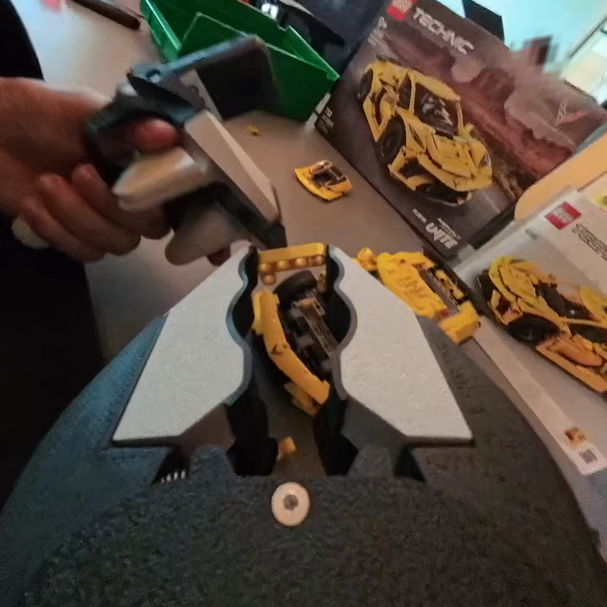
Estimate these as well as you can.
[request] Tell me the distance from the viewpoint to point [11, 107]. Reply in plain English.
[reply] Roughly 155 mm from the viewpoint.
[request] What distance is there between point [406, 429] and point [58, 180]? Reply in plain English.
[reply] roughly 205 mm
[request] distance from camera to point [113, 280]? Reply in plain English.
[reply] That's 234 mm.
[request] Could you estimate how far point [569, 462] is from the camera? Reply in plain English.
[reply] Roughly 372 mm.
